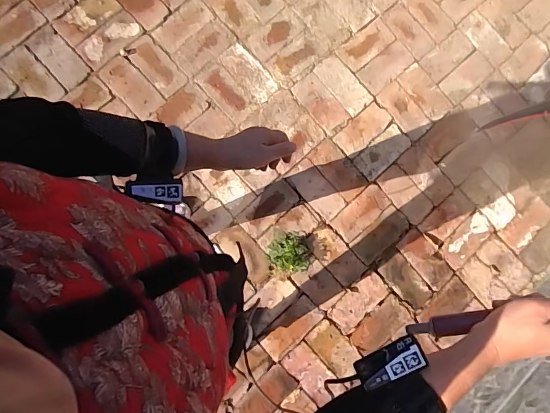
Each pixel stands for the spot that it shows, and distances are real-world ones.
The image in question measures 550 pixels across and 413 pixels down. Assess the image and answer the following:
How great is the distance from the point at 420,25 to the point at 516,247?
1.02 m

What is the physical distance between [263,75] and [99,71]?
624 millimetres

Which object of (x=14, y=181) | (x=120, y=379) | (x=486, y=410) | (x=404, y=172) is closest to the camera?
(x=120, y=379)

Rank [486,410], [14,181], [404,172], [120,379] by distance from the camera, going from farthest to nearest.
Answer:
1. [404,172]
2. [486,410]
3. [14,181]
4. [120,379]

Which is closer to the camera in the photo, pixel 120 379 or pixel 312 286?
pixel 120 379

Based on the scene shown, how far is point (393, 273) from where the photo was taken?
160.5 centimetres

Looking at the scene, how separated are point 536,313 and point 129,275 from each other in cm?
40.4

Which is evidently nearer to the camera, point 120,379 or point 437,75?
point 120,379

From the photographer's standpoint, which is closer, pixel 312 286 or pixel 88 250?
pixel 88 250

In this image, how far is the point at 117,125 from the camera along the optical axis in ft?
1.58

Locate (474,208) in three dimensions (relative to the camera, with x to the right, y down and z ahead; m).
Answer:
(0.818, 0.006, 1.668)

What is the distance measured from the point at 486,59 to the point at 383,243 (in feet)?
3.00

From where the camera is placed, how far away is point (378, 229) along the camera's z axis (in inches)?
63.64

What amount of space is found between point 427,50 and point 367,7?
1.018ft

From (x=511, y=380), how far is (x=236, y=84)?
1468mm

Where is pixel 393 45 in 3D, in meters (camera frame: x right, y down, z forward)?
(0.493, -0.667, 1.687)

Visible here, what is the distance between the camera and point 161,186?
518 mm

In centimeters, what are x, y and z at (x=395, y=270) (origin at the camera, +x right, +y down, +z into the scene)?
(47.7, 25.2, 160.8)

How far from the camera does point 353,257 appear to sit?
1585 mm

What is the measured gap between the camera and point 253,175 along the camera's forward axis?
1578 millimetres

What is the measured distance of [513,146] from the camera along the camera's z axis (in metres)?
1.76

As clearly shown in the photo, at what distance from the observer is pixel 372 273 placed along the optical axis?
1588 mm

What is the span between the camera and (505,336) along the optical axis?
42.4 centimetres
